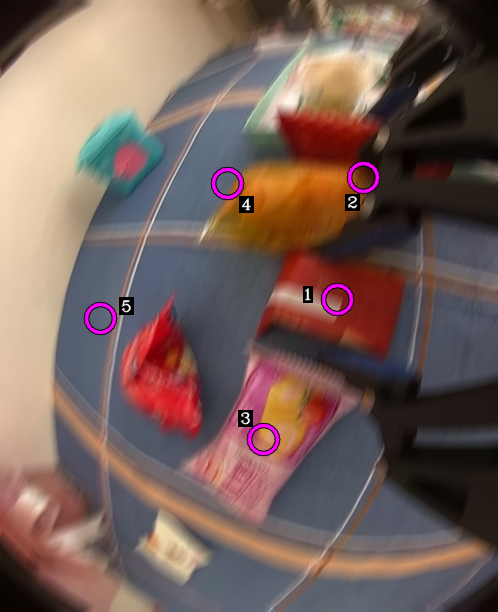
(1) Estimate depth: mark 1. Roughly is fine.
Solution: 11 cm
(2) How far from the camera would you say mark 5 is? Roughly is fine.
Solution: 20 cm
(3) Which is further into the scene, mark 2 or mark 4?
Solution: Mark 4
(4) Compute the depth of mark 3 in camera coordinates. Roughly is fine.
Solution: 10 cm
